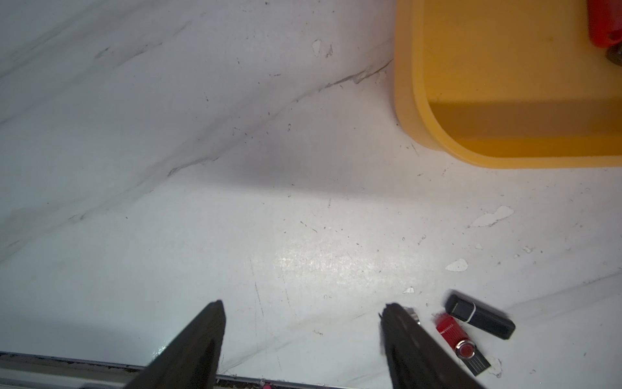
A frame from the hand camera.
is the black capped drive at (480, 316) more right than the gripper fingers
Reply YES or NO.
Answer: YES
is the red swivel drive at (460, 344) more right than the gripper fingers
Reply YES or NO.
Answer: YES
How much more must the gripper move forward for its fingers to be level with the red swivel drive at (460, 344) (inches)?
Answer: 2.0 in from the fingertips.
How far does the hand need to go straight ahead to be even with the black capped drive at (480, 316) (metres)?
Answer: Something like 0.058 m.
